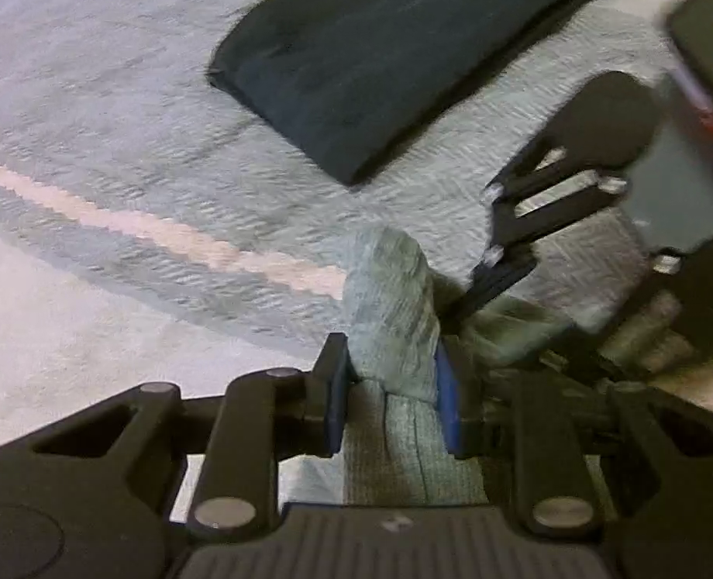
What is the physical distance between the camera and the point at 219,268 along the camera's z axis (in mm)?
398

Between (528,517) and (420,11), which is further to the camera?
(420,11)

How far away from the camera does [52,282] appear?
0.435 meters

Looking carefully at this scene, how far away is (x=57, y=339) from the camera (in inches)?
16.08

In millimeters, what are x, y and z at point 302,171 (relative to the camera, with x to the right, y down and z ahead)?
(-40, -86, 419)

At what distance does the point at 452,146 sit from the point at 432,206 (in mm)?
52

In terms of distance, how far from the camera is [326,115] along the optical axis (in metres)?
0.421

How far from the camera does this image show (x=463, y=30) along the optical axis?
0.416 meters

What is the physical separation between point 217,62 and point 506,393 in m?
0.475

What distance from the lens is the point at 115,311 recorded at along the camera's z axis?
405mm

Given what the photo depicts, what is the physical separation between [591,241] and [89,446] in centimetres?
31.2

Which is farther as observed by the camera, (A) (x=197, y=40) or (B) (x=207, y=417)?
(A) (x=197, y=40)

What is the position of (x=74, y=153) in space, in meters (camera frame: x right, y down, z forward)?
(-0.277, -0.125, 0.505)

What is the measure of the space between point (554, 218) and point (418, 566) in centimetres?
21.8

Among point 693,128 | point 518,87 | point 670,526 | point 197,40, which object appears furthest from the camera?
point 197,40

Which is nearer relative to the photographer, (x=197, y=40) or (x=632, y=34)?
(x=632, y=34)

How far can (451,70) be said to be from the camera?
404 millimetres

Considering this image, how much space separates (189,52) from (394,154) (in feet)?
0.897

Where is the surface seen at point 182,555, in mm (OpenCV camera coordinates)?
(-21, 32, 62)

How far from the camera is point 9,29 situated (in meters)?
0.679

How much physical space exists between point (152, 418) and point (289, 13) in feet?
1.523

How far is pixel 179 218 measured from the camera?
16.85 inches

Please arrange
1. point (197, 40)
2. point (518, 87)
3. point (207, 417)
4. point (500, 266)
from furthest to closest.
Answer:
point (197, 40), point (518, 87), point (500, 266), point (207, 417)
